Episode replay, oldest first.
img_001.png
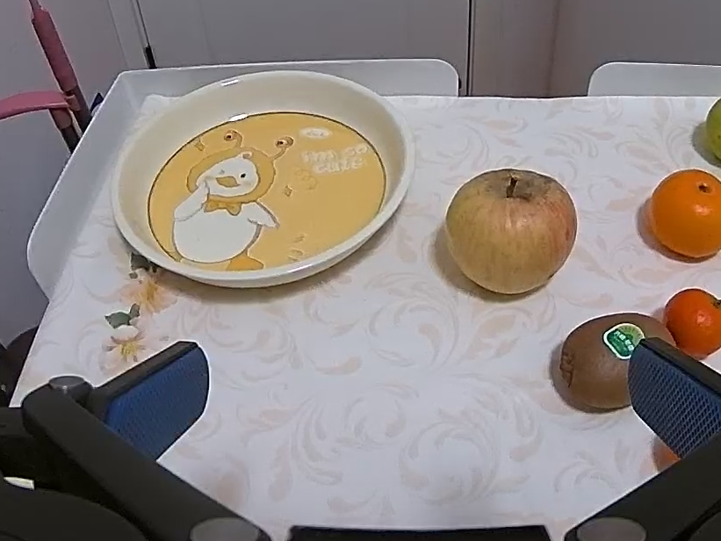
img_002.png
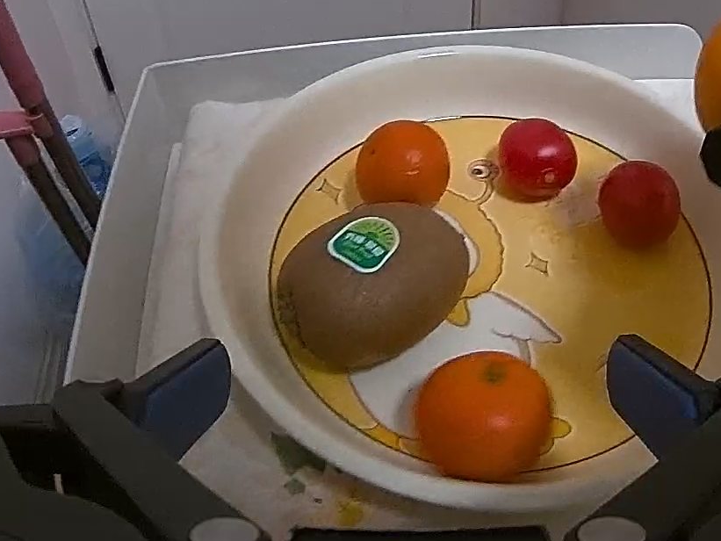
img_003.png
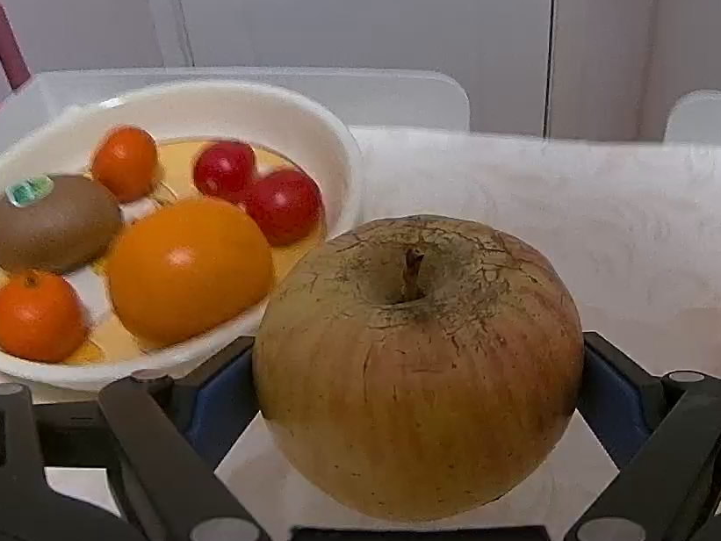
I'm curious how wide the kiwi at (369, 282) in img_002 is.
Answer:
45mm
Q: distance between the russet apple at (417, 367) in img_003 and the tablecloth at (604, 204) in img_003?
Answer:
210mm
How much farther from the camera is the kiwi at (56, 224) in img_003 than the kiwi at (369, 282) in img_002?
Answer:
61mm
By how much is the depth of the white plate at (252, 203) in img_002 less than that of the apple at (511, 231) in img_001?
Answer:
104mm
